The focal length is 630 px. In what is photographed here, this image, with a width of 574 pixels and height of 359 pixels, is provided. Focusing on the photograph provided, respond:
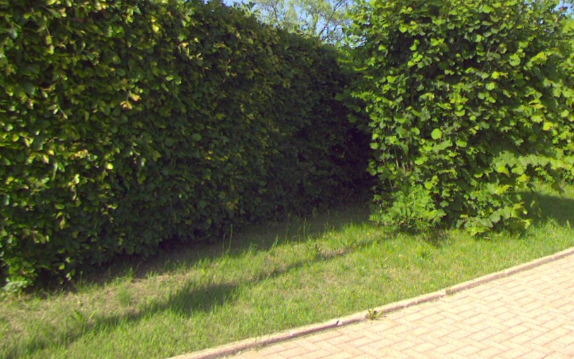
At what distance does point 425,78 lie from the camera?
7.10m

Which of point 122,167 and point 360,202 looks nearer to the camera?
point 122,167

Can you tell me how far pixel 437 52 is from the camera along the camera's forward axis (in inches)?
275

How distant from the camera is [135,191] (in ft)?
17.0

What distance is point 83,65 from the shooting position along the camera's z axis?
15.5 feet

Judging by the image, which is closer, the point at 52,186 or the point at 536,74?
the point at 52,186

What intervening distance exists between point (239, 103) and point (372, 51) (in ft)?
7.30

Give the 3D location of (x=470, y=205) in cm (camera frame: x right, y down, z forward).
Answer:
(216, 28, 746)

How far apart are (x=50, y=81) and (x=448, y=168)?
4404 mm

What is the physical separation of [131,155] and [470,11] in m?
3.98

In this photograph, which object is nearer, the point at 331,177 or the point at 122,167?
the point at 122,167

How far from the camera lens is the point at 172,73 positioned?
529cm

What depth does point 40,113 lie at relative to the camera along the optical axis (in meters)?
4.53

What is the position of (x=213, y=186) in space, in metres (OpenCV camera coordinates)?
(-0.71, 0.06, 6.09)

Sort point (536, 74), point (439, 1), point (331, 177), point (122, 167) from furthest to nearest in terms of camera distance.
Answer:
point (331, 177) > point (536, 74) > point (439, 1) > point (122, 167)

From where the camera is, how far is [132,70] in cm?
496

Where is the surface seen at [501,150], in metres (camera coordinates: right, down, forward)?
(2.51, -0.33, 7.36)

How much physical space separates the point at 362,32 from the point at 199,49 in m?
2.52

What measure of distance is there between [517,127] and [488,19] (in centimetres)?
132

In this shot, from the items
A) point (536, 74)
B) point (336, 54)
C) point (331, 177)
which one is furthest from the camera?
point (331, 177)

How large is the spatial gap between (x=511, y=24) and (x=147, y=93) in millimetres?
3995

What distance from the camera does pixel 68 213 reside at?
4715 mm

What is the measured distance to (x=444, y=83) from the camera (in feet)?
23.0
